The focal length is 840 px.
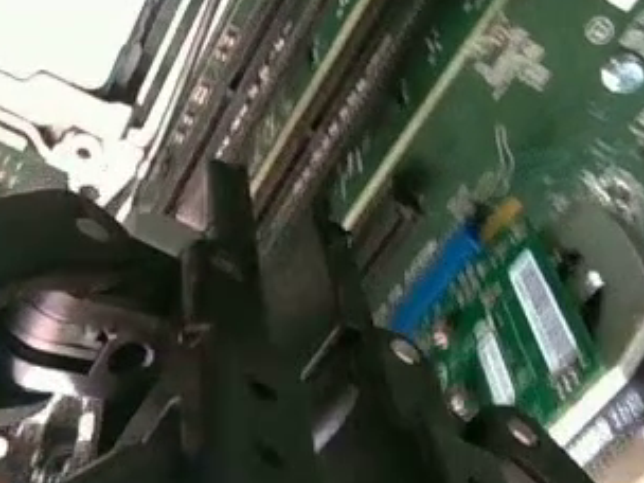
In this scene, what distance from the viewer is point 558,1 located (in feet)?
0.609

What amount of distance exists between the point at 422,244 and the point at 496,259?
25mm

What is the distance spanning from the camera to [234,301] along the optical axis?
0.383ft

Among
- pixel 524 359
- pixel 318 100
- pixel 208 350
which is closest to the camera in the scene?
pixel 208 350

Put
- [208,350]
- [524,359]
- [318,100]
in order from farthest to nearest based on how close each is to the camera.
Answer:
[318,100] → [524,359] → [208,350]

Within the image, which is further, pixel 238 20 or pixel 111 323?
pixel 238 20

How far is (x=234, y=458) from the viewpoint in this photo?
0.267 ft

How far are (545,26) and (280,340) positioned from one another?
0.317ft

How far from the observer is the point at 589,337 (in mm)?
154

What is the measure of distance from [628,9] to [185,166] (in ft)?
0.332

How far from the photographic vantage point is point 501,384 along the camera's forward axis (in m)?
0.170

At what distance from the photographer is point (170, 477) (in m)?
0.083

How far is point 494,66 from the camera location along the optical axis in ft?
0.630

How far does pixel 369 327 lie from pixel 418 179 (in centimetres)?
7.9

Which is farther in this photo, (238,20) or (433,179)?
(433,179)

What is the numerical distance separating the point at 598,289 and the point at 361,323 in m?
0.052

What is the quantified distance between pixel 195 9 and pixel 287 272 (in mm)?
66

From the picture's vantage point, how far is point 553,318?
0.539ft

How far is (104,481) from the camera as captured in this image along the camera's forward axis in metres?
0.078

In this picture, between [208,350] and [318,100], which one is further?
[318,100]

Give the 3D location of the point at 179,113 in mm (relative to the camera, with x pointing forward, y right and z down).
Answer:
(193, -33, -30)

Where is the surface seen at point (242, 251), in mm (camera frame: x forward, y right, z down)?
(133, -13, 2)

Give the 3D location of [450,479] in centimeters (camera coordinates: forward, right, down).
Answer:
(9.6, 1.4, 2.7)
